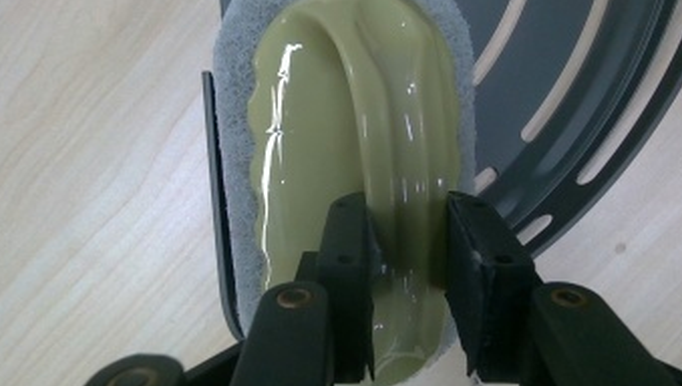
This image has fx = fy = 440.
pixel of the dark grey slotted corner rack: <584, 71>
